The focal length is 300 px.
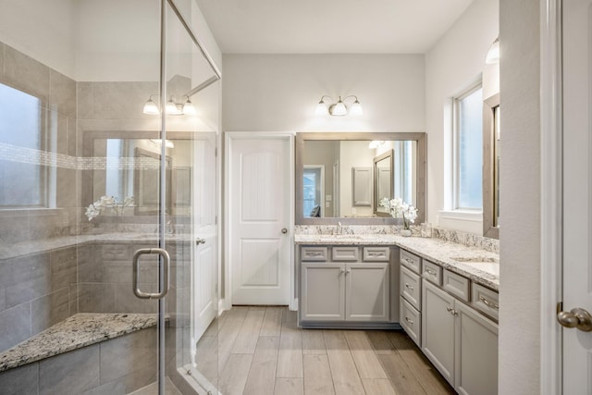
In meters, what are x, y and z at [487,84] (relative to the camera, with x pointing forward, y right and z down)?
(2.36, 1.51, -0.89)

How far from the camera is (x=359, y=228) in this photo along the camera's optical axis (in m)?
3.43

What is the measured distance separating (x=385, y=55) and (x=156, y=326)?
136 inches

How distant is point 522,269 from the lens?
1.09m

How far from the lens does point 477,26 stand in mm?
2480

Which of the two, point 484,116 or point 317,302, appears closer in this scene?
point 484,116

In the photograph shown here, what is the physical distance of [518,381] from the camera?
3.63 feet

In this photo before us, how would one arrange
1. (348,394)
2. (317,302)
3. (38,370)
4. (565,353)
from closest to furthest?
1. (565,353)
2. (38,370)
3. (348,394)
4. (317,302)

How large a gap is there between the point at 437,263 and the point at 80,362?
2047 mm

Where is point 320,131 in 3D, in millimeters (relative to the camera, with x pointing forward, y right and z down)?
(3469, 283, -759)

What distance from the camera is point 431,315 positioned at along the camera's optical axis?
2.15 metres

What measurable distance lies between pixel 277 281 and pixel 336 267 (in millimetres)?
952

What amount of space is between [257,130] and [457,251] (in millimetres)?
2353

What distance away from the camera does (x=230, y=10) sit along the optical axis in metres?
2.68

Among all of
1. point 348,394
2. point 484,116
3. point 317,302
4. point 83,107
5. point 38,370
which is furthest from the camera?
point 317,302

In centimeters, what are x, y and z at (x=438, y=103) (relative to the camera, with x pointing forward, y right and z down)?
(316, 150, -99)

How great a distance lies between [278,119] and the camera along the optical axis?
11.4 ft

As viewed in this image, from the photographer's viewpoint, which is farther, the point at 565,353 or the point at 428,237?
the point at 428,237

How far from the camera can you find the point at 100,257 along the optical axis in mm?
1444

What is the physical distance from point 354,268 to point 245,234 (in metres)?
1.35

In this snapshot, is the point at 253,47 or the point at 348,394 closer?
the point at 348,394

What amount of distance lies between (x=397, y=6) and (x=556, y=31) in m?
2.01

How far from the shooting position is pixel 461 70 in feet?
8.99
